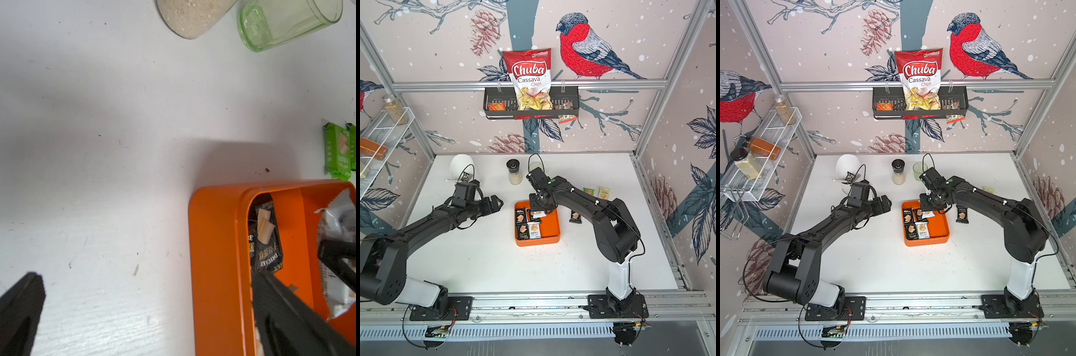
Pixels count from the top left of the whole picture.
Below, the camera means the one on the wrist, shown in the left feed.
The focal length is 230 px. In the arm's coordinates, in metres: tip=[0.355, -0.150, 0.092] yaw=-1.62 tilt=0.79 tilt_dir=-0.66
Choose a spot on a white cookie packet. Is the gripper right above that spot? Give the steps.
White cookie packet: at (337, 231)
Spot straight below the gripper: (94, 243)
Gap right in the picture ≈ 0.183 m
Gap up in the picture ≈ 0.003 m
Picture right, in the arm's axes = (cos(yaw), sin(yaw)) = (cos(-1.62), sin(-1.62)) = (-0.049, -0.999)
Picture up, in the arm's axes = (-sin(yaw), cos(yaw)) = (0.999, -0.049)
Move = gap right * picture right + gap up * picture up = 0.183 * (-0.049, -0.999) + 0.003 * (0.999, -0.049) = (-0.006, -0.183) m
Goal = tip + move = (0.355, -0.150) + (-0.006, -0.183) = (0.349, -0.333) m
Length of the move = sqrt((-0.006)^2 + (-0.183)^2) = 0.183 m
Lined up (within 0.02 m)? 0.183 >= 0.02, so no
